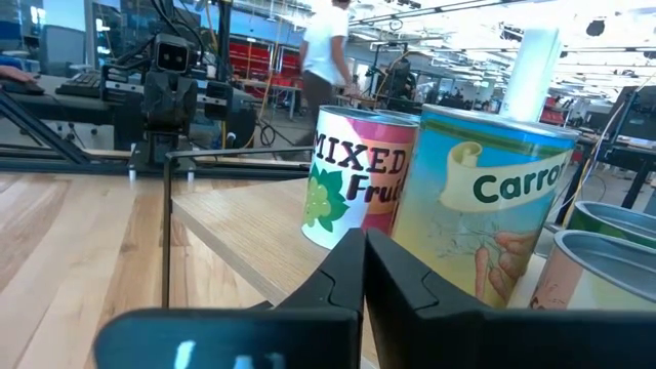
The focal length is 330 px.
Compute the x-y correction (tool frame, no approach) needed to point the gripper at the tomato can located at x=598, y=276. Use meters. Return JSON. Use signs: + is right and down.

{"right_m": 0.094, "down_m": 0.023}

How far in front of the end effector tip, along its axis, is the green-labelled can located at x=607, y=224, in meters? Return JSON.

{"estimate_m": 0.068}

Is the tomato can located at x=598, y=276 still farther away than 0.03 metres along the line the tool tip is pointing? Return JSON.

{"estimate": false}

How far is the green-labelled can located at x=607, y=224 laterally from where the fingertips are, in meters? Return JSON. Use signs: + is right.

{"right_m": 0.142}

